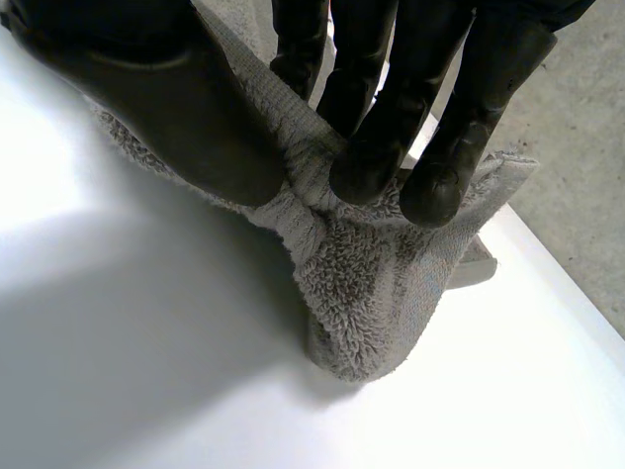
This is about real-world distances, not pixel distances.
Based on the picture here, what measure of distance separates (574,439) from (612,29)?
0.552 meters

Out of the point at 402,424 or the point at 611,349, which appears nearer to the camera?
the point at 402,424

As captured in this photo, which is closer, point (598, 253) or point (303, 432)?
point (303, 432)

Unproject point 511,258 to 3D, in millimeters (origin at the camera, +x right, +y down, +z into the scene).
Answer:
(236, 29, 463)

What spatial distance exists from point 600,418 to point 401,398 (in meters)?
0.266

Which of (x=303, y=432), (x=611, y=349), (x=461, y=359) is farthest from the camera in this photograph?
(x=611, y=349)

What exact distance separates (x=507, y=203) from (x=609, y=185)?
138 millimetres

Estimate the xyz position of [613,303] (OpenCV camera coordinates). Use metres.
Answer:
(0.461, 0.105, 0.597)

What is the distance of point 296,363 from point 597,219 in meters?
0.608

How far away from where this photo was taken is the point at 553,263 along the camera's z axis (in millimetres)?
597

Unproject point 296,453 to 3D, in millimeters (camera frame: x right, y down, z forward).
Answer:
(-6, 85, 151)

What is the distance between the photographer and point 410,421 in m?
0.191

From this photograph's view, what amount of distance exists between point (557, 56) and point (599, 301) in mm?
379

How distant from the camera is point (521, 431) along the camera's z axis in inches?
9.62

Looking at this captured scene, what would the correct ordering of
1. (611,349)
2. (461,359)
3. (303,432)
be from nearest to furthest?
(303,432)
(461,359)
(611,349)

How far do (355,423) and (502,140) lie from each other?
60.3 centimetres

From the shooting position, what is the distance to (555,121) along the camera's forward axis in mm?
595

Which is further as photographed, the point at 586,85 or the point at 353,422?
the point at 586,85

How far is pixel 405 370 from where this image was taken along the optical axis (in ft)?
0.692

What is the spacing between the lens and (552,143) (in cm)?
60.3

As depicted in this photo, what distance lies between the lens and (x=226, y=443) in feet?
0.456

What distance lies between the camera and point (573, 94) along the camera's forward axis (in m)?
0.576

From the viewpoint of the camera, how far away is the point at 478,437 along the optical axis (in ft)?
0.703
